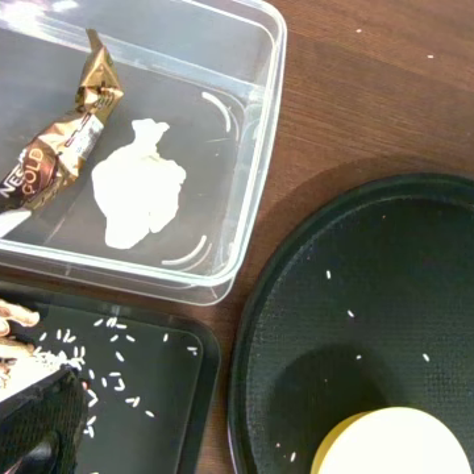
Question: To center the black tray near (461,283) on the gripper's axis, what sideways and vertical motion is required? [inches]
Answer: right: 5.9; down: 5.3

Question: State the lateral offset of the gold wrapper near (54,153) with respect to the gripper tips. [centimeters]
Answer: left: 16.7

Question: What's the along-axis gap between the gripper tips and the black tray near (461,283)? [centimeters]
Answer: 25.8

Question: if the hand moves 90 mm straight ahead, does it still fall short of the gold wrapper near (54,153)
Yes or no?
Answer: Yes

